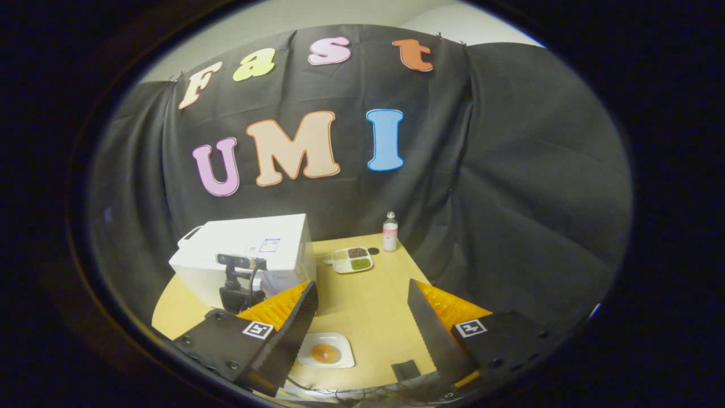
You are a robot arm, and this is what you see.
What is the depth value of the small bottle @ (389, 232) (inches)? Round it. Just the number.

28

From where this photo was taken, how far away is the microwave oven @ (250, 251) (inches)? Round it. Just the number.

15

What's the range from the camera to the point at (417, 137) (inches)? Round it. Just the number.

28

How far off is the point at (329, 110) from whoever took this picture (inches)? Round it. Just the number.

24

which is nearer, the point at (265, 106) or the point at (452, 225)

point at (265, 106)

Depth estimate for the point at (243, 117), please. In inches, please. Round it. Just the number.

21

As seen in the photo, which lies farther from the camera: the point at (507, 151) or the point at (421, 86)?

point at (421, 86)

